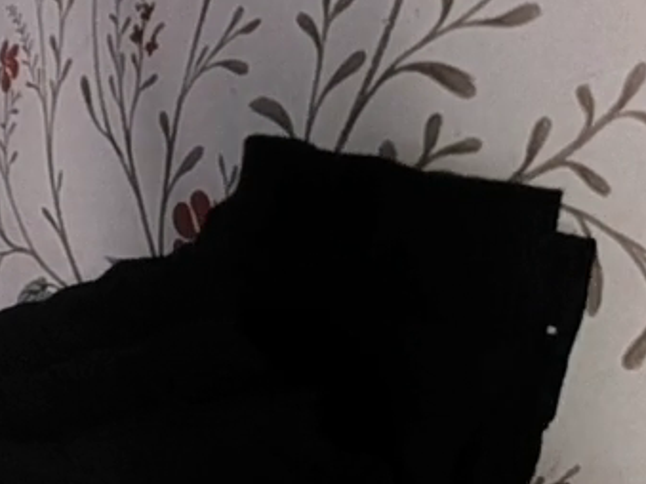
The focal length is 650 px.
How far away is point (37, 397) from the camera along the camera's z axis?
14.6cm

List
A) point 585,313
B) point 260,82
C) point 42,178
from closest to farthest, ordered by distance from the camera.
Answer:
point 585,313, point 260,82, point 42,178

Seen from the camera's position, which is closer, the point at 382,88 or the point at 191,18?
the point at 382,88

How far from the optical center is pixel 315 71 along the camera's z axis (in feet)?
0.37

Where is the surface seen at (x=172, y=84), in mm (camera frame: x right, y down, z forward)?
(-32, -32, 130)

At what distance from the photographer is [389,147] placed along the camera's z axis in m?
0.10

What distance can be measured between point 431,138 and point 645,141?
0.03m

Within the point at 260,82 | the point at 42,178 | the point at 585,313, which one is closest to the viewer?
the point at 585,313

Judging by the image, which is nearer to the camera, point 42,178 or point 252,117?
point 252,117

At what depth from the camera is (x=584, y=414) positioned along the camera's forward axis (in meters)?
0.09

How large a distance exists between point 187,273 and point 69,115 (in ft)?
0.18

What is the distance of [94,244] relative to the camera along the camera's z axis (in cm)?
14.3

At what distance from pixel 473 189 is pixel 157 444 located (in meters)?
0.08

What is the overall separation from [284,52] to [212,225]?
0.04 metres

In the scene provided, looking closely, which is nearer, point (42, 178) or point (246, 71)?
point (246, 71)

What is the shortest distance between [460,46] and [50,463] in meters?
0.13

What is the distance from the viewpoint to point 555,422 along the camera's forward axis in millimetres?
92

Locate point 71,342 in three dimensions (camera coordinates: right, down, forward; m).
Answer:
(-0.058, 0.023, 0.142)

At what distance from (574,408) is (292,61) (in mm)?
76

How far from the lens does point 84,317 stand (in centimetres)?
14.0

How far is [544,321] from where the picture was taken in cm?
9.0

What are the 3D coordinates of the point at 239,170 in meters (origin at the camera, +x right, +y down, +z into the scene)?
(-0.016, -0.013, 0.121)

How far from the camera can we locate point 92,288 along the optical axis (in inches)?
5.48
